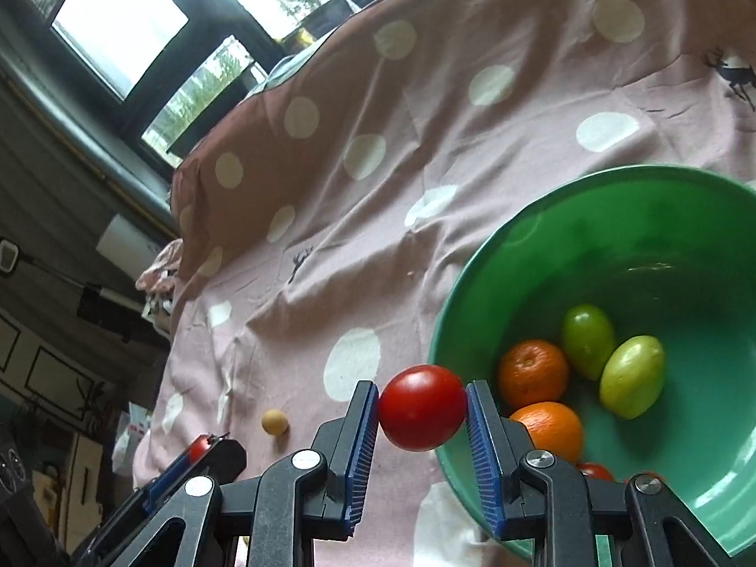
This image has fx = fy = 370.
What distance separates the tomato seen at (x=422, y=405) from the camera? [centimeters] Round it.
Roughly 11 centimetres
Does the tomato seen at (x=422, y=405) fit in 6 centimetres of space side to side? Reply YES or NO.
YES
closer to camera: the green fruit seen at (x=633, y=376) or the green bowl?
The green fruit
